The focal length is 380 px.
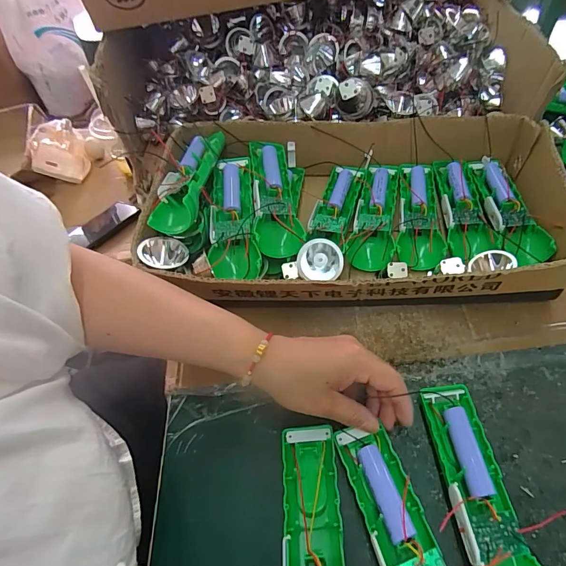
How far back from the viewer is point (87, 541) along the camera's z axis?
213 mm

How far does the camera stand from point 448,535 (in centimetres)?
26.8

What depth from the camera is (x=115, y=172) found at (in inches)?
32.77

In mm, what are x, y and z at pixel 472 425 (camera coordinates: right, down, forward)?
(154, 115, 291)

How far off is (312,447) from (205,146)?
0.324 meters

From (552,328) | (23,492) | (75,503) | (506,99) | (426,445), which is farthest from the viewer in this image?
(506,99)

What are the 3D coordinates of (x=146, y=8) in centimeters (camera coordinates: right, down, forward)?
(-14.4, -29.8, 44.3)

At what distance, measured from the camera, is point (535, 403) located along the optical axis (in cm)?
30.5

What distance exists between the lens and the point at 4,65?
1.385 metres

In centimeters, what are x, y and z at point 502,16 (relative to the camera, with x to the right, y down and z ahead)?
(27.8, -33.1, 45.8)

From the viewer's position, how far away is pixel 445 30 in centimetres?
48.3

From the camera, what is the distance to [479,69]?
482mm

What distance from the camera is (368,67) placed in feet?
1.534

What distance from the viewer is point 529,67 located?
0.423 m

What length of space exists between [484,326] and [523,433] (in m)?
0.099

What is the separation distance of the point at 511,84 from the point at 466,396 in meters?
0.396

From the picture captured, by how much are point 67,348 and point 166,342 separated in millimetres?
64

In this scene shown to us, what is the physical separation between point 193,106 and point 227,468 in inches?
17.35

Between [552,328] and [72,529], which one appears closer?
[72,529]

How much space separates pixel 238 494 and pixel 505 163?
451mm

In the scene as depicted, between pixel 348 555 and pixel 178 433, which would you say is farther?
pixel 178 433

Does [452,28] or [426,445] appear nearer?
[426,445]

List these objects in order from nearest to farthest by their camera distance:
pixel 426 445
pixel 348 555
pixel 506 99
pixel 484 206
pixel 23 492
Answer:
1. pixel 23 492
2. pixel 348 555
3. pixel 426 445
4. pixel 484 206
5. pixel 506 99
